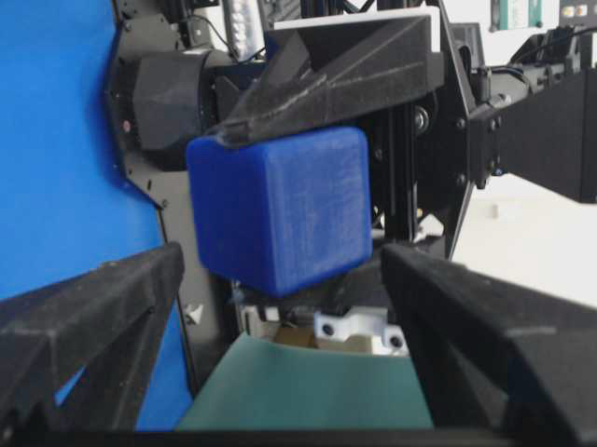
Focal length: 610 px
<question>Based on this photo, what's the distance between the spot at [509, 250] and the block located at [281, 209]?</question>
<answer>Approx. 307.6 cm</answer>
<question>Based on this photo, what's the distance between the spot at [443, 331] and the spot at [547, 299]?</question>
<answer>Approx. 2.1 cm</answer>
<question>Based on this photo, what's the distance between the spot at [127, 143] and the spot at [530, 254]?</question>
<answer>Approx. 275.1 cm</answer>
